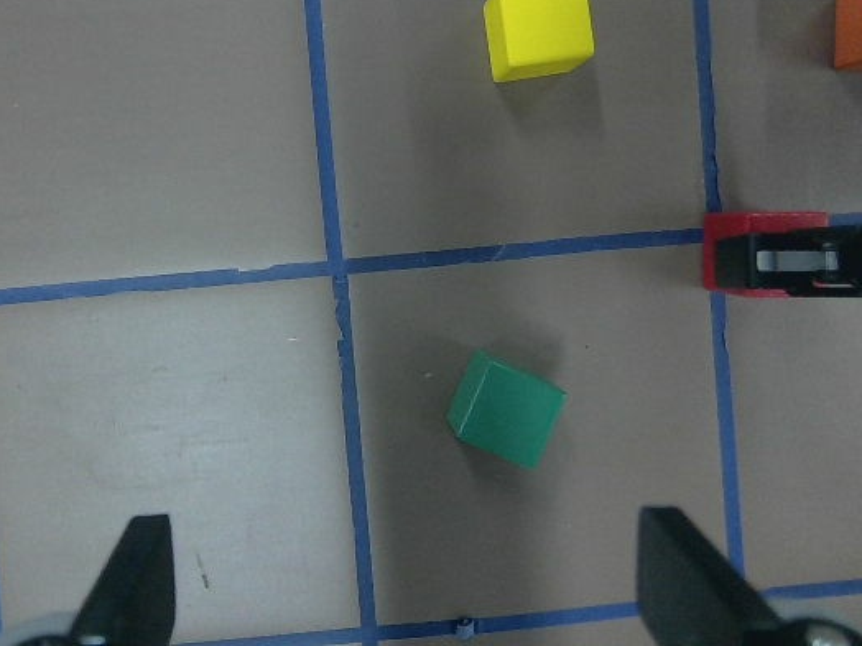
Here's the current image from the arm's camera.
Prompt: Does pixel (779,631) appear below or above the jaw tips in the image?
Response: Pixel (779,631) appears below the jaw tips in the image.

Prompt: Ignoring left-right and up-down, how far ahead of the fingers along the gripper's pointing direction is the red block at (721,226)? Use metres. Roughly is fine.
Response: Approx. 0.31 m.

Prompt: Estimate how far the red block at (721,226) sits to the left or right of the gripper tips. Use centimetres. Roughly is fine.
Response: About 22 cm to the right.

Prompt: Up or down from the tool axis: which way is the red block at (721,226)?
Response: It's up.

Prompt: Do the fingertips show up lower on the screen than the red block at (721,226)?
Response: Yes.

